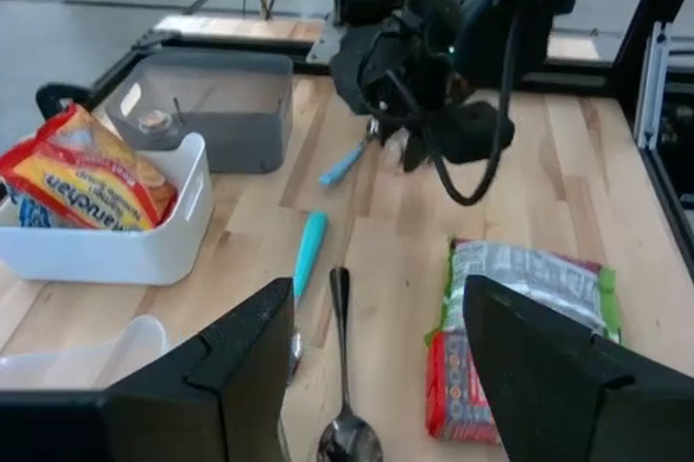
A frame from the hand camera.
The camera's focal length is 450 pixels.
Input: What's the left-right and up-down distance between where the gripper is pointing and the spoon?
(A) left: 0.3 cm, down: 20.6 cm
(B) left: 0.3 cm, up: 20.6 cm
Output: (A) left: 0.3 cm, down: 20.6 cm
Input: How far to go forward till I'm level with the crinkled packet at (73, 167)?
(A) 28.6 cm
(B) 15.2 cm
(C) 4.3 cm
(D) 8.1 cm
Output: (A) 28.6 cm
Input: Side offset from my fingertips to the crinkled packet at (73, 167)?
(A) left: 24.4 cm
(B) right: 24.4 cm
Output: (A) left: 24.4 cm
Input: Relative to my gripper, is the white tray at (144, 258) on the left or the right?
(A) left
(B) right
Output: (A) left
Input: If we only count the gripper's forward direction, how far is the spoon from the fingertips?
(A) 15.0 cm
(B) 28.2 cm
Output: (A) 15.0 cm
